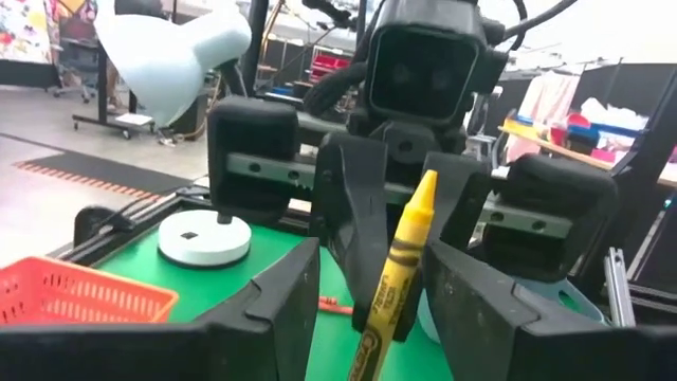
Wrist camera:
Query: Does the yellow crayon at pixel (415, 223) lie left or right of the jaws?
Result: right
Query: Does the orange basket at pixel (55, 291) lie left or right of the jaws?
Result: left
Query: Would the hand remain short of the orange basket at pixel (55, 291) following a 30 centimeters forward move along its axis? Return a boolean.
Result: False
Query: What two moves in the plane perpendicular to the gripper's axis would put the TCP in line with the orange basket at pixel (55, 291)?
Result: 28.0 centimeters to the left, 14.0 centimeters down
